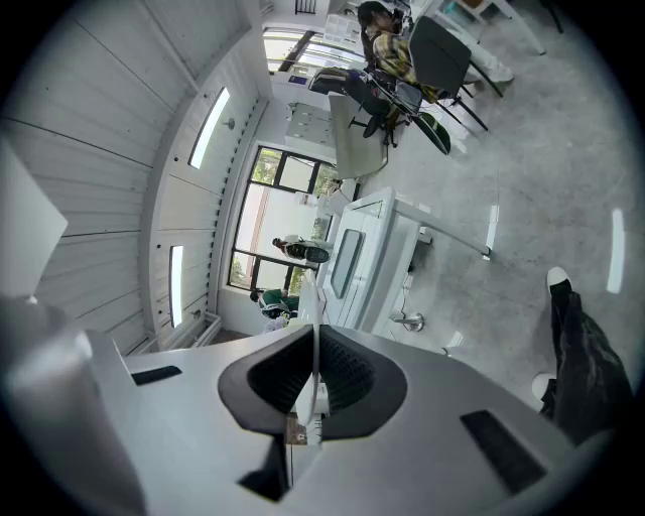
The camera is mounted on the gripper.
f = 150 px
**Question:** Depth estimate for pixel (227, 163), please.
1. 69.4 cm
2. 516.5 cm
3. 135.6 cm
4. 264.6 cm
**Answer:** 4

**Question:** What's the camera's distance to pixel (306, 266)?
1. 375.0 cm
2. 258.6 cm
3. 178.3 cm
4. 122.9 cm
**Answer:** 1

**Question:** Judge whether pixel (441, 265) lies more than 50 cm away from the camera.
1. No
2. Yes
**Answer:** 2

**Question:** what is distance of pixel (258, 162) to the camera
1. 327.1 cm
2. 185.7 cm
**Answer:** 1

